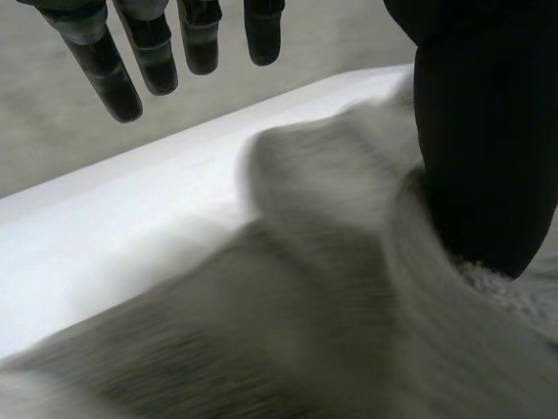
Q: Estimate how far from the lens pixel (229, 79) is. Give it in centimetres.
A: 68.6 centimetres from the camera.
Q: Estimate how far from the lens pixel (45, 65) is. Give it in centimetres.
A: 50.3 centimetres from the camera.
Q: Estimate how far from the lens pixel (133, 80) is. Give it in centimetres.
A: 57.8 centimetres from the camera.
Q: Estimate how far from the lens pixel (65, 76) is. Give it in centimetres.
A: 52.1 centimetres from the camera.
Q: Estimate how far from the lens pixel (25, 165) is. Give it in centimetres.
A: 50.9 centimetres from the camera.
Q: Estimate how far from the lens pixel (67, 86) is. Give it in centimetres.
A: 52.3 centimetres from the camera.
